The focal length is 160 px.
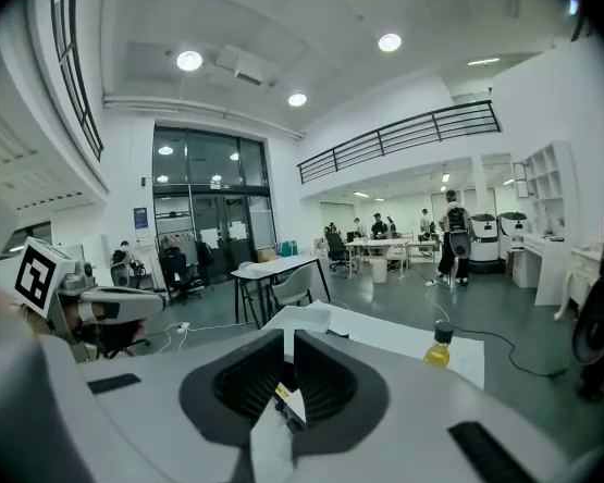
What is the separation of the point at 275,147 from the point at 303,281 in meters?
5.425

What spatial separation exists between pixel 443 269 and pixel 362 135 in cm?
397.2

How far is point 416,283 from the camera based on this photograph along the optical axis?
2526 millimetres

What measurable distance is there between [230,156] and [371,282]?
17.006 feet

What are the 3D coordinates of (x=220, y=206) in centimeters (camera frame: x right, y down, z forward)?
(-227.5, -101.4, 427.6)

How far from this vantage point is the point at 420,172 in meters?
3.745

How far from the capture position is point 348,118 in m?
4.412

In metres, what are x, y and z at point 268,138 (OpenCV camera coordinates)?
(-1.129, -3.594, 5.184)

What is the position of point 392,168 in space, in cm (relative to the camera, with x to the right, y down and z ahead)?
(230.8, -188.0, 379.0)

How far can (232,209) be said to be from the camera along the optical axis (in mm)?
4529

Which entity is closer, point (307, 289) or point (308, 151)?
point (307, 289)

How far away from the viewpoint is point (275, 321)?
0.466 metres

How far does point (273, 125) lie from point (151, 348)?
641.6 centimetres

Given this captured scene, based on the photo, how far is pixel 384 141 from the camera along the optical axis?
3856mm

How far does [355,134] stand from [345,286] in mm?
4350

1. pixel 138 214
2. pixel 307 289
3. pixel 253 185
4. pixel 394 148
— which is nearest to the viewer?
pixel 307 289

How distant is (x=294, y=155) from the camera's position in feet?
19.590

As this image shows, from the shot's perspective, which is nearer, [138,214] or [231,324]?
[231,324]

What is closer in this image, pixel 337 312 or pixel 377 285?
pixel 337 312

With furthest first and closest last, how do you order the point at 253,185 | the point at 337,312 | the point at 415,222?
the point at 415,222 → the point at 253,185 → the point at 337,312

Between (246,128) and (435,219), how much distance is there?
27.899 feet

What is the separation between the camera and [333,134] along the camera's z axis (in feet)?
15.978

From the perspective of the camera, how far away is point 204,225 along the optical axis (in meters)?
3.926
